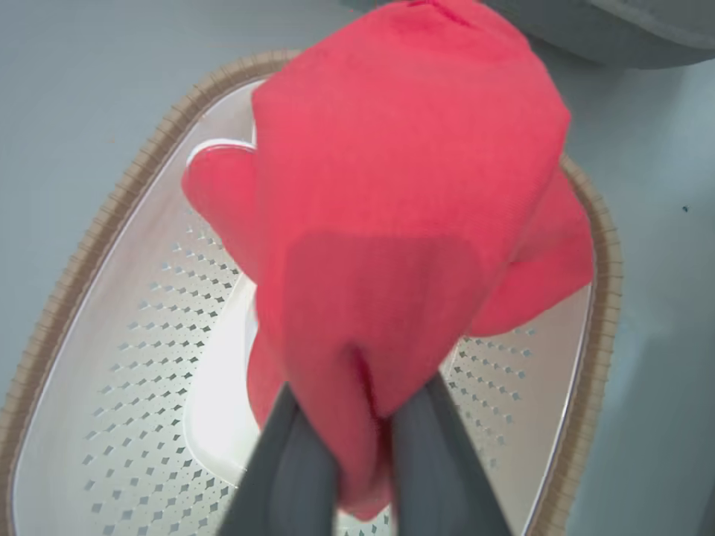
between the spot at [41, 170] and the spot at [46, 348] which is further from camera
the spot at [41, 170]
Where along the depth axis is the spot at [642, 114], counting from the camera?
356 millimetres
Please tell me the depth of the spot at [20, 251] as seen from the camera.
324 millimetres
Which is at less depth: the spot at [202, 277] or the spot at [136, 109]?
the spot at [202, 277]
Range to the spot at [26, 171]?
334 millimetres
